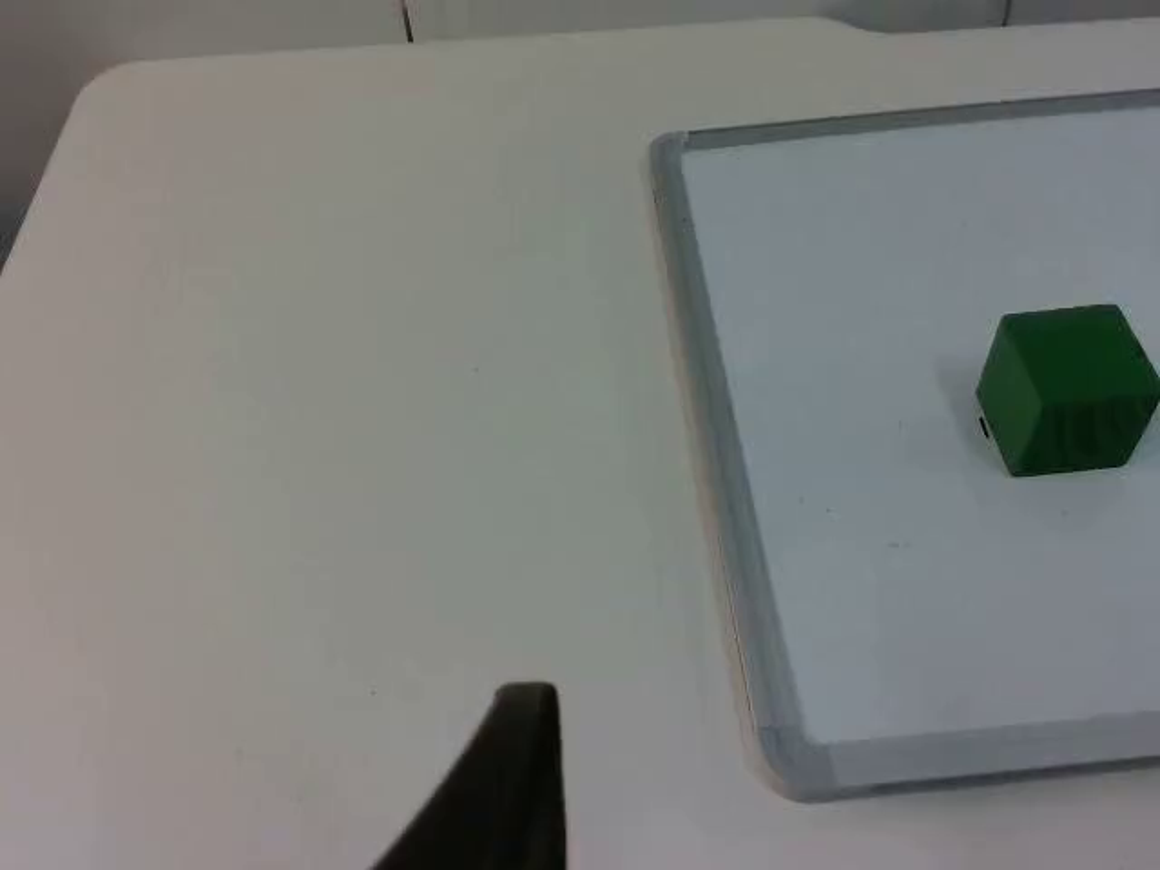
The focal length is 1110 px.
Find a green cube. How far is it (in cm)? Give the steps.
Pixel: (1070, 388)
Edge pixels: (1059, 308), (1076, 470)
Size in pixels = sqrt((1076 - 1059)**2 + (470 - 308)**2) = 163 px
Physical size ~ 6.7 cm
Depth = focal length * physical size / size in pixels = 1110 * 6.7 / 163 = 45.6 cm
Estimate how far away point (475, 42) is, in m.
0.725
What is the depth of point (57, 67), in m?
0.732
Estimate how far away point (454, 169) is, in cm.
63.8
